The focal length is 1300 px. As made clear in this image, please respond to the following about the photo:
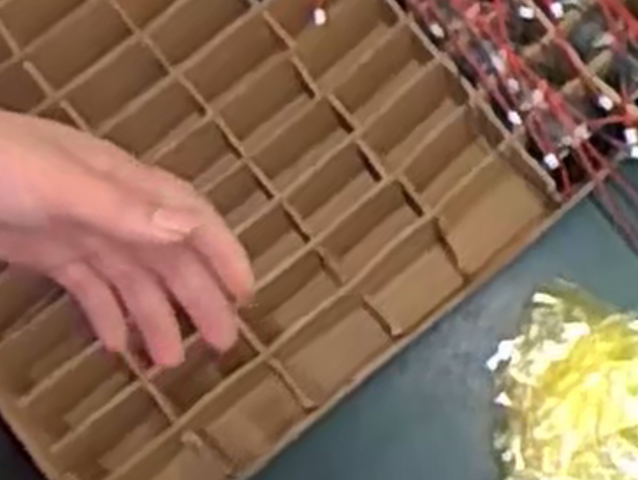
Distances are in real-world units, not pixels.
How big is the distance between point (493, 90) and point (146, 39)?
0.616 ft

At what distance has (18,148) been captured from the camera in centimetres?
49.5

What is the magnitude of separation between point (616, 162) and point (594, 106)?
3.2 centimetres

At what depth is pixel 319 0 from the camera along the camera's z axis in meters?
0.702

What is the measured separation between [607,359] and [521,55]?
6.63 inches

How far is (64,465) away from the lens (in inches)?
27.33

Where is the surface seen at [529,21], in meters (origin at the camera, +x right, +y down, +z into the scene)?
(0.112, -0.116, 0.678)

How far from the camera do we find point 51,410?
2.340 ft

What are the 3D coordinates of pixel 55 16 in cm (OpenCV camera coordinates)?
(-14.1, -12.0, 71.2)

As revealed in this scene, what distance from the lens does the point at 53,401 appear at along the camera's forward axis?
0.714m

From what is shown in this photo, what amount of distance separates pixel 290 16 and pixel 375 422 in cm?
22.7

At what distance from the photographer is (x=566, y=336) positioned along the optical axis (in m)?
0.653

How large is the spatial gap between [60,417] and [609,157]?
317 mm

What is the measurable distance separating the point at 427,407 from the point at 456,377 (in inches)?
0.88

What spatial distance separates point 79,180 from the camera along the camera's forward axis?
1.621ft

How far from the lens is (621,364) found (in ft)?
2.025

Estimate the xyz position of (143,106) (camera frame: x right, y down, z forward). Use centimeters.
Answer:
(-9.3, -7.2, 70.4)

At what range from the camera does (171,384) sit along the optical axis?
71.4 cm
